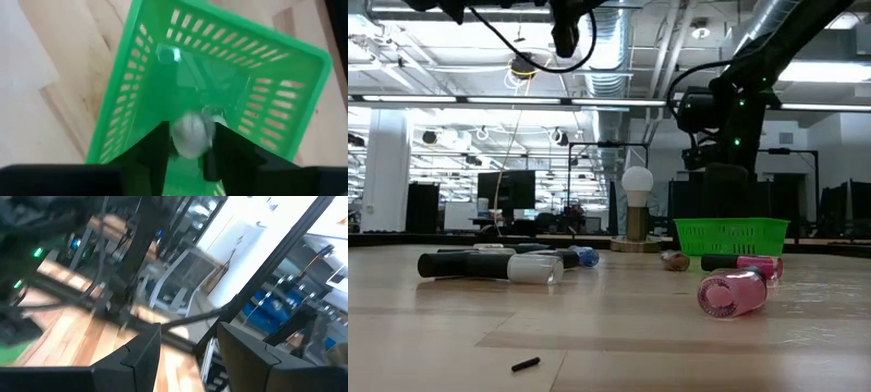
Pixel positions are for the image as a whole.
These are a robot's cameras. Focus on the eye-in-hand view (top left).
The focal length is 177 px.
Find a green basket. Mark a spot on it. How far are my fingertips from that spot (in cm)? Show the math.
Where the fingertips would meet: pixel (191, 128), depth ≈ 10.9 cm
Green basket: pixel (131, 92), depth ≈ 12.0 cm
Ahead = object depth - fingertip depth = 12.0 - 10.9 = 1.1 cm
Right of the fingertips ≈ -4.0 cm
Down from the fingertips ≈ -2.2 cm
Distance = √(ahead² + right² + down²) = √(1.1² + (-4.0)² + (-2.2)²) = 4.7 cm
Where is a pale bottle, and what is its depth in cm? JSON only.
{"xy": [190, 137], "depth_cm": 9.8}
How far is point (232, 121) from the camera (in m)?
0.155
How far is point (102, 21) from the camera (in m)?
0.137
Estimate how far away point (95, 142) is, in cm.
9.2
